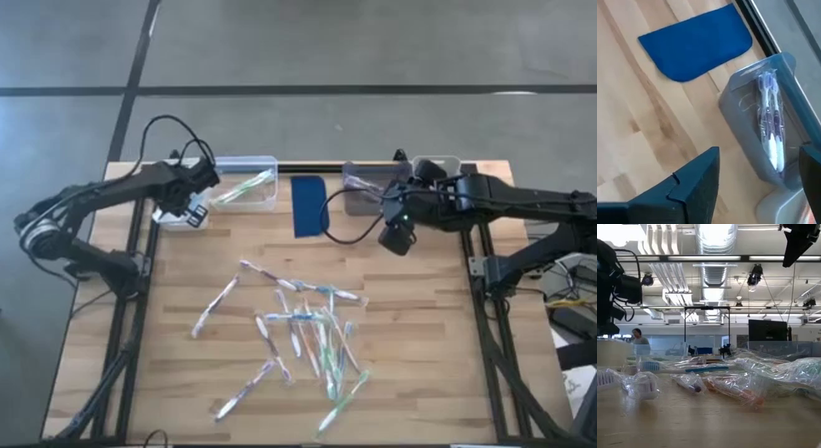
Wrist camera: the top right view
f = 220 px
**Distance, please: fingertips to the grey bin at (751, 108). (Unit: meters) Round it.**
0.30 meters

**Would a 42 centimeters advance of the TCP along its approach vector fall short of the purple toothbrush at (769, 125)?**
nope

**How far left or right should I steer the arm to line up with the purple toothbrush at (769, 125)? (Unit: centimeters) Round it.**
3 centimeters right

